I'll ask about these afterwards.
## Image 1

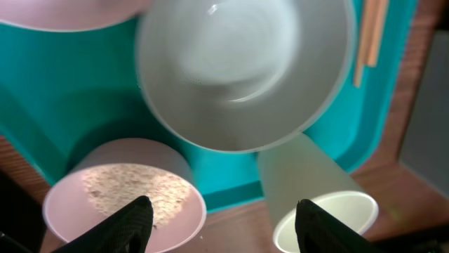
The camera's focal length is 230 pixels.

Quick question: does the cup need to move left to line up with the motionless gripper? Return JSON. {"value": true}
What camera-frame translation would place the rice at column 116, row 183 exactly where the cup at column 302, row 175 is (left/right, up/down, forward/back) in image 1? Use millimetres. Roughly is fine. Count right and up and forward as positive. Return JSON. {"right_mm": 159, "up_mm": 16, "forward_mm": -42}
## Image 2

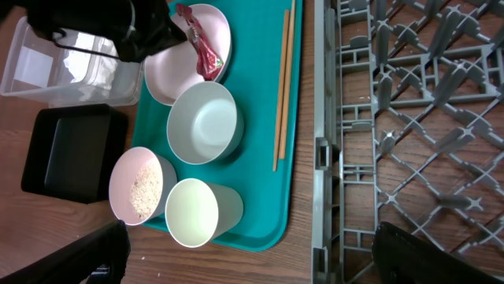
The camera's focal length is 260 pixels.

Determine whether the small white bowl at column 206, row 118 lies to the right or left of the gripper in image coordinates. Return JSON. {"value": "left"}
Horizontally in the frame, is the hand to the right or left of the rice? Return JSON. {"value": "right"}
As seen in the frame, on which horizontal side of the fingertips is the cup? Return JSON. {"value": "left"}
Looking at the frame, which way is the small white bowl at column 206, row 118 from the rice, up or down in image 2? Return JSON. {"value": "up"}
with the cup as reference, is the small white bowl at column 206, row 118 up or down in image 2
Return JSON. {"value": "up"}
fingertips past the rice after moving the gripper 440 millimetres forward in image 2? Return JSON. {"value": true}
